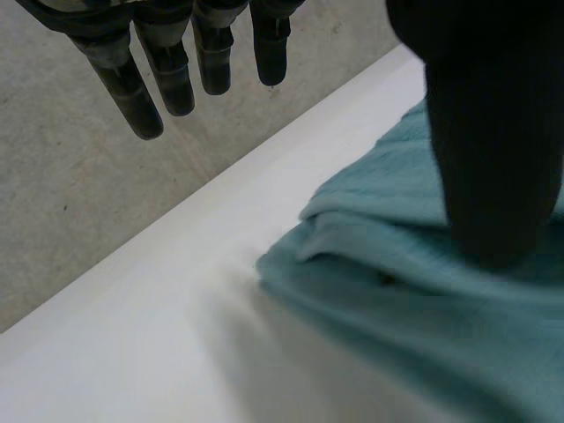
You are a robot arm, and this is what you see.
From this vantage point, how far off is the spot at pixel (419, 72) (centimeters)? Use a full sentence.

The spot at pixel (419, 72) has a depth from the camera of 55.6 cm.

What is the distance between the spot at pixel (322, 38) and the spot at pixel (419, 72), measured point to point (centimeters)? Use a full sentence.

The straight-line distance between the spot at pixel (322, 38) and the spot at pixel (419, 72) is 25.3 cm.

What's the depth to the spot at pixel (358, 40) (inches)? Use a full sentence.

The distance between the lens and the spot at pixel (358, 40) is 30.0 in.

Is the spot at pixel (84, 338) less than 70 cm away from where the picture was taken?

Yes.

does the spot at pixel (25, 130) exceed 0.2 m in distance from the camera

Yes.

